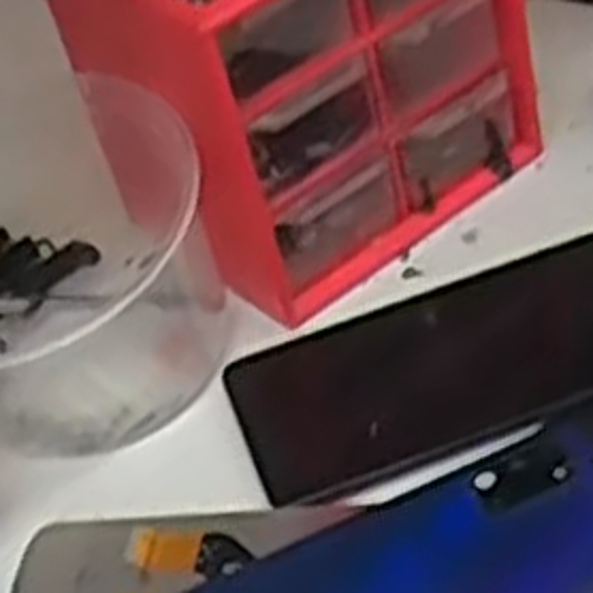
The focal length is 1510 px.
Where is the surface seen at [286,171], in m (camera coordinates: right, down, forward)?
(-0.003, -0.042, 0.514)

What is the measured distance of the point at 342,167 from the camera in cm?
51.6

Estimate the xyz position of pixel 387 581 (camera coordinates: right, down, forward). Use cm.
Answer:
(2.5, 7.9, 41.4)

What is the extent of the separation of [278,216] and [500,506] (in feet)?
0.447

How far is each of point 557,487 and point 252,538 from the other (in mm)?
91

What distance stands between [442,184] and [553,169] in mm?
42

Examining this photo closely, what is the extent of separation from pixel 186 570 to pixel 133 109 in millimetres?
161

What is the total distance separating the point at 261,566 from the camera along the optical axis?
431mm

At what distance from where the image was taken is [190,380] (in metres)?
0.511

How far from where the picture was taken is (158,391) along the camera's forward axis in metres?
0.511

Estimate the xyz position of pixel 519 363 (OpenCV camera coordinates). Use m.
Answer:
(0.091, 0.027, 0.611)

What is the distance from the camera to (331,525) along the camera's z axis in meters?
0.442

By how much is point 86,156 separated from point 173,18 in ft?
0.378

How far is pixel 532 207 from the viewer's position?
0.543 meters

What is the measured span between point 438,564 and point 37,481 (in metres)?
0.142

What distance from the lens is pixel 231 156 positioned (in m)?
0.481

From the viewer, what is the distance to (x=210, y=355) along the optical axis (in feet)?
1.678

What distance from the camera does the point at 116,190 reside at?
565 mm
